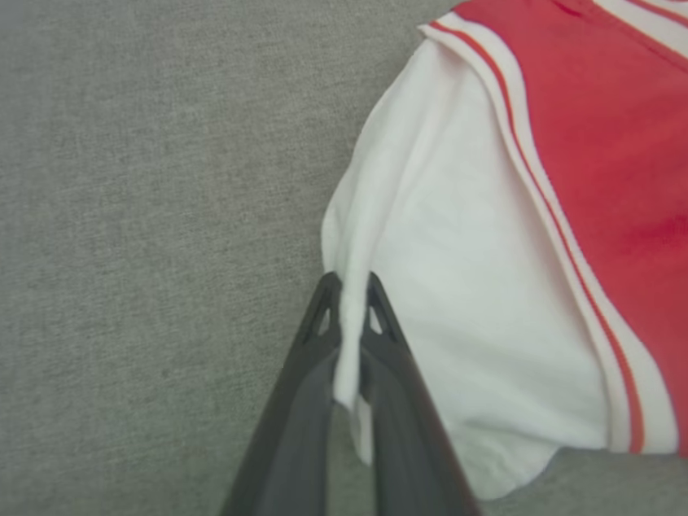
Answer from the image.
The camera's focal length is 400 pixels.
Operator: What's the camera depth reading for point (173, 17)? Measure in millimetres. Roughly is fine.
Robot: 175
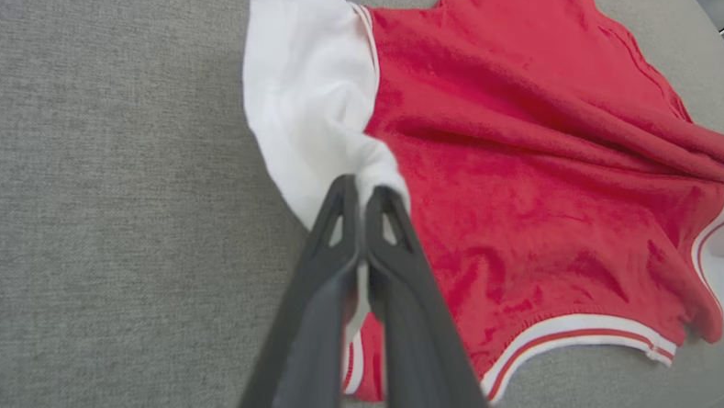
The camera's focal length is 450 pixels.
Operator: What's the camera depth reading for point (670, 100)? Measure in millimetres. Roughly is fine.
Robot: 373
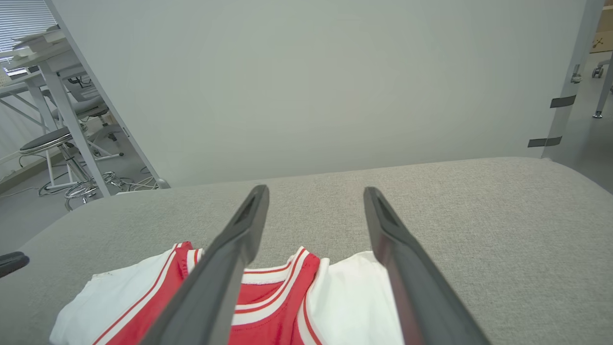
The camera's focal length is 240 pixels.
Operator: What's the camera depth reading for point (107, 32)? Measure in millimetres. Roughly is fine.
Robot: 613
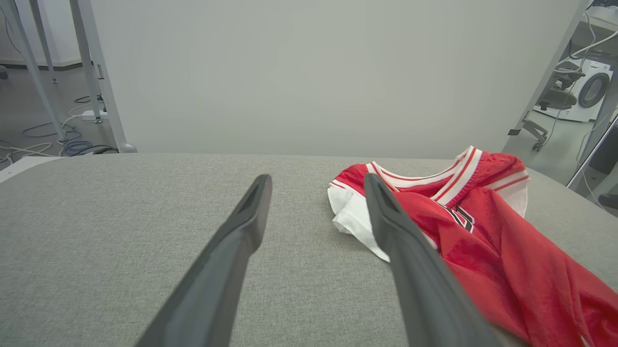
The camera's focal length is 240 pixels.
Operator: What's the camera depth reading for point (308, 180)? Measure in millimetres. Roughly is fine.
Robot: 376
